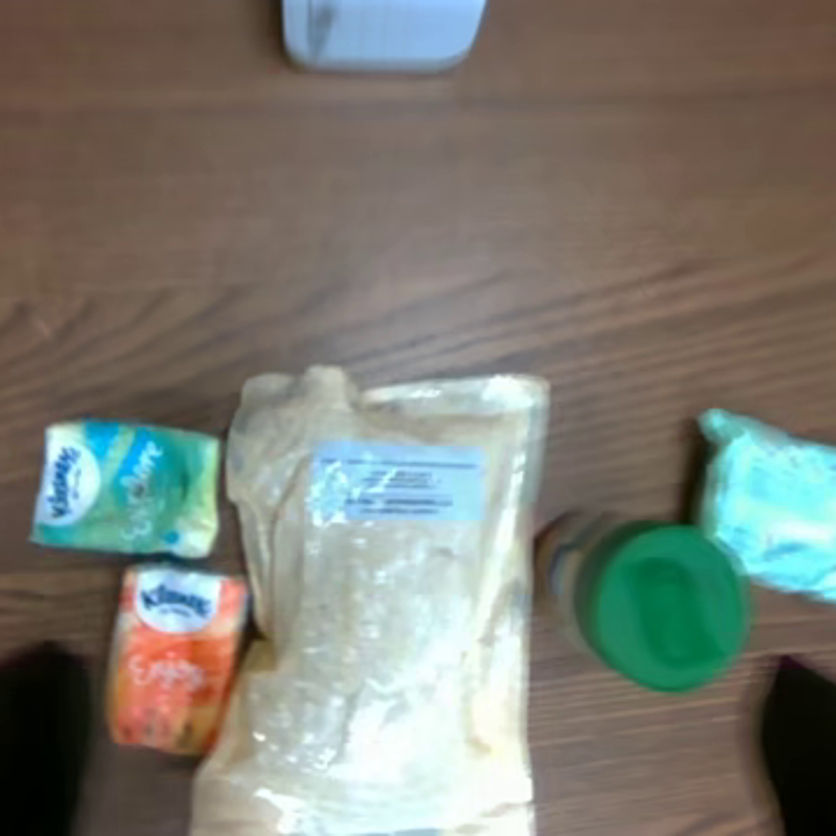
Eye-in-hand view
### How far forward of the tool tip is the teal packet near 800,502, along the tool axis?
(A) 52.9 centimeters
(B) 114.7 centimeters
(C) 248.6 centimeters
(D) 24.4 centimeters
D

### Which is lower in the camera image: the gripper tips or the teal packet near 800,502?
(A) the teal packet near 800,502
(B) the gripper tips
B

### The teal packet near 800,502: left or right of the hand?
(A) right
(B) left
A

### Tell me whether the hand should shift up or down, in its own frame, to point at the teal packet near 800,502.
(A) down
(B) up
A

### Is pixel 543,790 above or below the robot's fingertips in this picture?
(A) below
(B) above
A

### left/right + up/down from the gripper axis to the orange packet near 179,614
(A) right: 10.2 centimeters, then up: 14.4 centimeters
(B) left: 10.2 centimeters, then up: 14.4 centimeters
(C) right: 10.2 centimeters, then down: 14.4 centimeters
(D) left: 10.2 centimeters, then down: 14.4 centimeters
D

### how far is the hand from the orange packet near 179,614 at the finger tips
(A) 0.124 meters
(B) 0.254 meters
B

